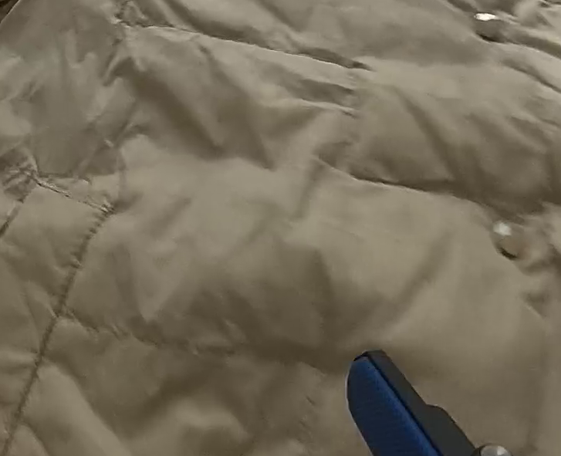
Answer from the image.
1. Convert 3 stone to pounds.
3 stone is 42 pounds.
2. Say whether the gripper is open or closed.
I can't tell, because only one side of what looks like the gripper is in view.
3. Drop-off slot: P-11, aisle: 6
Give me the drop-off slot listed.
The drop-off slot is P-11.
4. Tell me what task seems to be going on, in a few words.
Possibly handling or folding clothing
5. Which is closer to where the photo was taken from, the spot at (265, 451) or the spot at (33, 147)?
the spot at (265, 451)
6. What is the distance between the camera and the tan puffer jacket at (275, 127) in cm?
17.0 centimeters
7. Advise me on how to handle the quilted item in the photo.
Grip a fold of the soft fabric gently and lift slowly so it doesn't snag or tear.
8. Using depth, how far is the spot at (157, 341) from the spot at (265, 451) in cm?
5.2 centimeters
